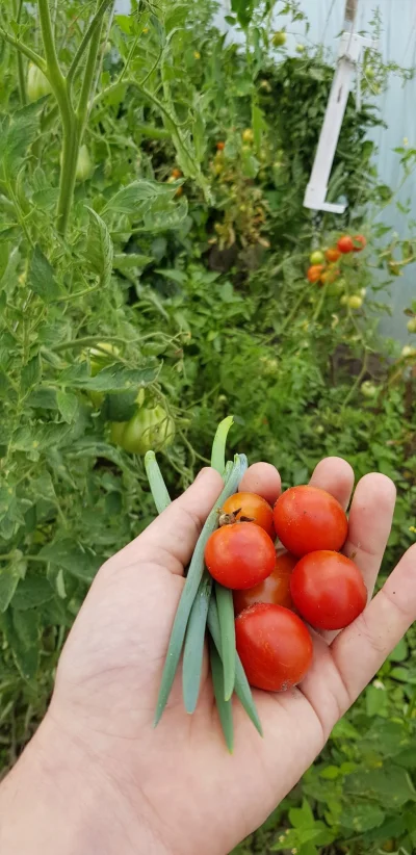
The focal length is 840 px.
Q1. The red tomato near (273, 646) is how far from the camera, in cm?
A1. Roughly 30.3 cm.

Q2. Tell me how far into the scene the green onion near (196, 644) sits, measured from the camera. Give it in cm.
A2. Depth: 29.4 cm.

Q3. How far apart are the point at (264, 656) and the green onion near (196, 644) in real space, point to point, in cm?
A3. Just about 2.7 cm.

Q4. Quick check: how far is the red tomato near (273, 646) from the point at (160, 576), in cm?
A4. 5.1 cm

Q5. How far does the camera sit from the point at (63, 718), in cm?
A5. The camera is 30.4 cm from the point at (63, 718).

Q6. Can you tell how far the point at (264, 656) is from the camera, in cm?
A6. Somewhere near 30.3 cm.

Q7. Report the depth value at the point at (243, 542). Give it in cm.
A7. 30.8 cm from the camera.

